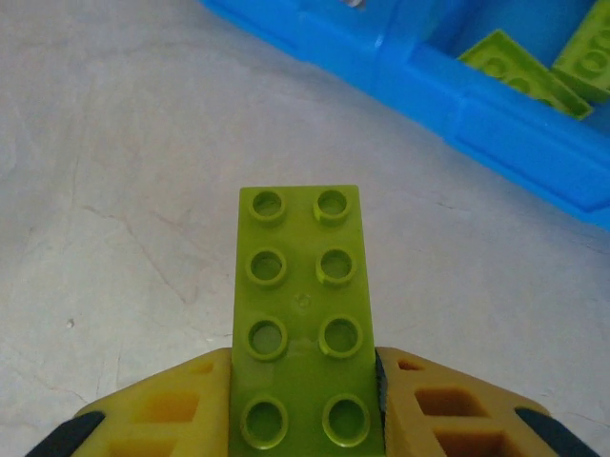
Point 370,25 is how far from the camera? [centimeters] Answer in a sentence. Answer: The depth of point 370,25 is 15.4 centimeters.
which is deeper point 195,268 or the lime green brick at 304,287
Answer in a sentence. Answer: Of the two, point 195,268 and the lime green brick at 304,287, the farther is point 195,268.
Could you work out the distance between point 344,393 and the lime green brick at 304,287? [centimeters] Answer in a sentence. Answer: From point 344,393 to the lime green brick at 304,287 it is 2.4 centimeters.
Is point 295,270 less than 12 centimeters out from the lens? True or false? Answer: true
